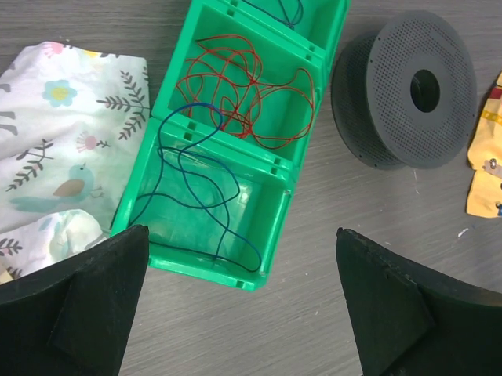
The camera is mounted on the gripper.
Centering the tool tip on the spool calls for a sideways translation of 19.6 centimetres right.
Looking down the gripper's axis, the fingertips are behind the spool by 26.9 centimetres.
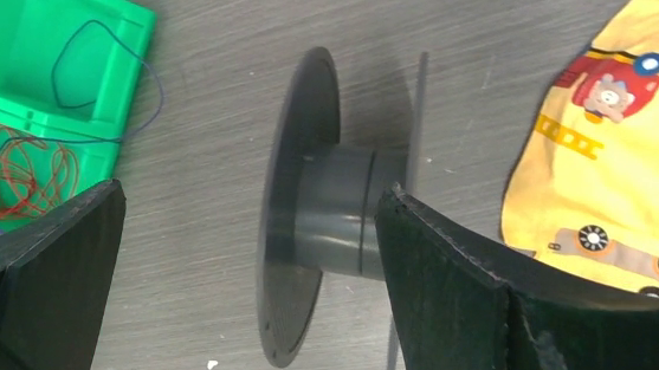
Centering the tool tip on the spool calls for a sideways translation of 4.6 centimetres right.
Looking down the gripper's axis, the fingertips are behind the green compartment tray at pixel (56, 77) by 29.3 centimetres.
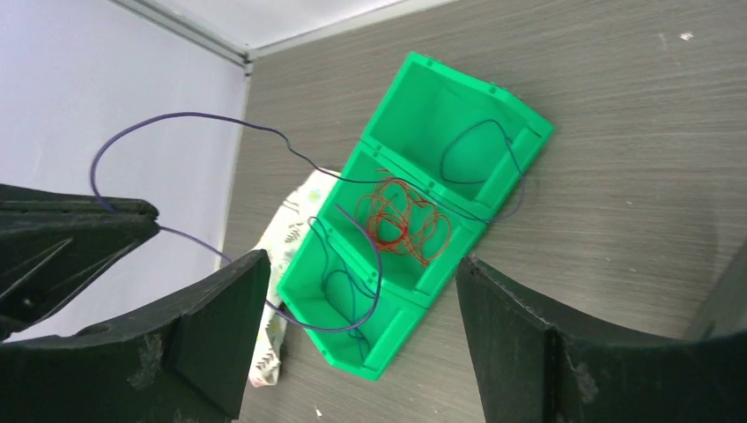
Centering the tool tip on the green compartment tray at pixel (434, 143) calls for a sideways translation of 9.1 centimetres right.
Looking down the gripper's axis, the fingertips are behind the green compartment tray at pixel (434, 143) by 31.2 centimetres.
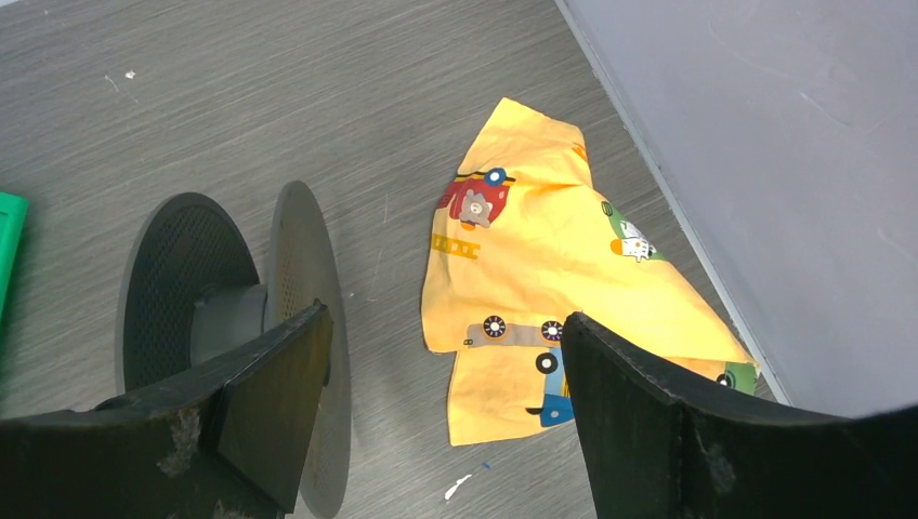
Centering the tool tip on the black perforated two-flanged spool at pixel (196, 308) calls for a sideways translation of 13.8 centimetres left.
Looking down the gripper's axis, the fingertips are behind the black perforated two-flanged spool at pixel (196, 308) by 6.5 centimetres.
